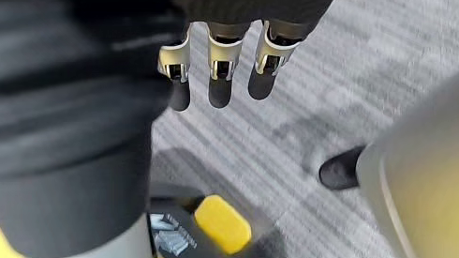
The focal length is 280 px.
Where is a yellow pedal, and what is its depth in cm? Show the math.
Pixel: (218, 220)
Opposite edges: (202, 203), (245, 246)
Apparent size = √((245 − 202)² + (246 − 203)²) = 61 px
Actual size ≈ 11.6 cm
Distance = focal length × actual size ÷ apparent size = 280 × 11.6 ÷ 61 = 53.2 cm
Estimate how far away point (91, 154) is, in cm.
5.3
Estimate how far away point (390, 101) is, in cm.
52.2
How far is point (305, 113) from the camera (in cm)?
58.1
